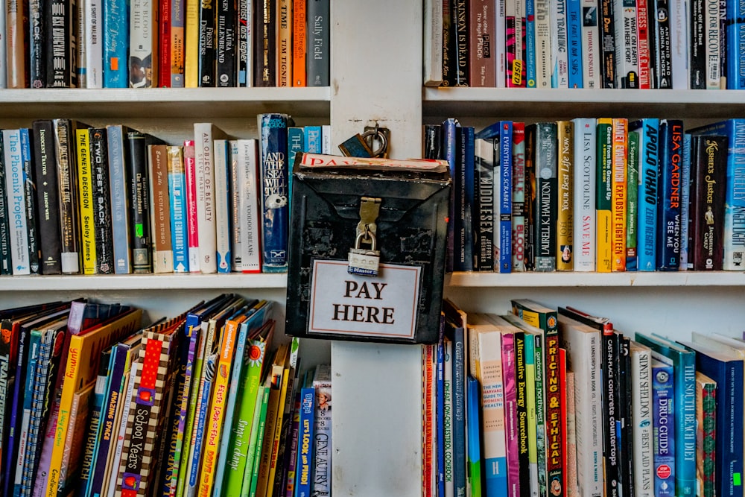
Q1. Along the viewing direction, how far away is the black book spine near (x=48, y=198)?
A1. approx. 817 millimeters

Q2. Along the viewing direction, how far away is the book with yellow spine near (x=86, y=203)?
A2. approx. 823 millimeters

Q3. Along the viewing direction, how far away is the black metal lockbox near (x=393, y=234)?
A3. approx. 738 millimeters

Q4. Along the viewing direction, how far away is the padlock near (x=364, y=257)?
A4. approx. 722 millimeters

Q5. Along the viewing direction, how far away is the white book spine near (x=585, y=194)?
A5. approx. 834 millimeters

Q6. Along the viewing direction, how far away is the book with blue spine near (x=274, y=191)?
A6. approx. 816 millimeters

